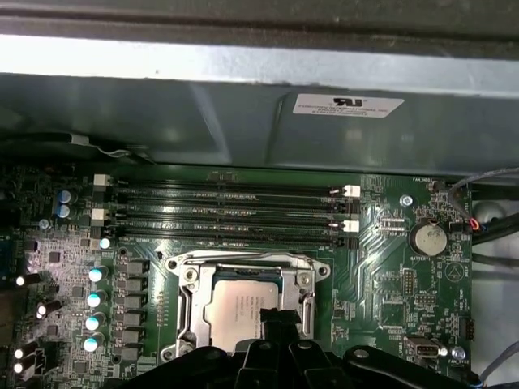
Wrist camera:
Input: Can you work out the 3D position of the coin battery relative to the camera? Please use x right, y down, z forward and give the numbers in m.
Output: (0.104, 0.025, 0.198)
